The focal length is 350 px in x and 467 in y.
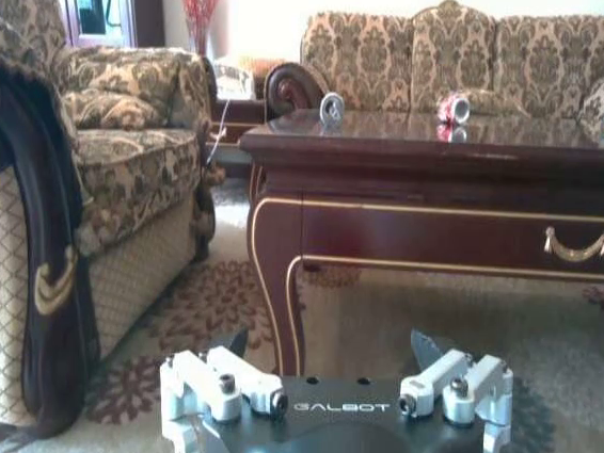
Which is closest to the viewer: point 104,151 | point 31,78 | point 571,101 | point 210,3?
point 31,78

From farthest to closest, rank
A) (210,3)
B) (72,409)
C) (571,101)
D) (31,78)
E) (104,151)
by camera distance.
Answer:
(210,3), (571,101), (104,151), (72,409), (31,78)

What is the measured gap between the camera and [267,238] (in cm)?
76.3

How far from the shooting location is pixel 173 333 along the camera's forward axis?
44.73 inches

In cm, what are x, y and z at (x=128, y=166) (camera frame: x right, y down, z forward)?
(-45.2, -11.7, 91.1)

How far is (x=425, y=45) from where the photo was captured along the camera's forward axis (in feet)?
7.50

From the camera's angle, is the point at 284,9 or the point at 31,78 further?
the point at 284,9

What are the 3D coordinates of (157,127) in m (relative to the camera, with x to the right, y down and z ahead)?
(-0.528, -0.273, 1.274)

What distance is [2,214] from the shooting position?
2.238 feet

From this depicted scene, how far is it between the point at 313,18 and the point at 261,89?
1.830 feet

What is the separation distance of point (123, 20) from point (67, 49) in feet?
3.54

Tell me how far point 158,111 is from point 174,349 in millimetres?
662

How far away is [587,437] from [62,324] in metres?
1.22

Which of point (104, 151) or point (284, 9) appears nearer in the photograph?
point (104, 151)

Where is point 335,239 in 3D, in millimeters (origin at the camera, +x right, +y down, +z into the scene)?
(73, 20, 745)

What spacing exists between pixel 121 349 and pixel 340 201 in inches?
30.69

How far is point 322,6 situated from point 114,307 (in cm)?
225.9

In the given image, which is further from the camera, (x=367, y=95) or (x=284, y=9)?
(x=284, y=9)

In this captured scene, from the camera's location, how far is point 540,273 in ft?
2.30

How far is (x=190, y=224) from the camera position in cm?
137.7

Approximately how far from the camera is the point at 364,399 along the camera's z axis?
0.13 meters

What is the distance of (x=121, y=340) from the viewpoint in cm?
109.3

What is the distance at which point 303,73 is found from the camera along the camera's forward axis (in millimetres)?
1836
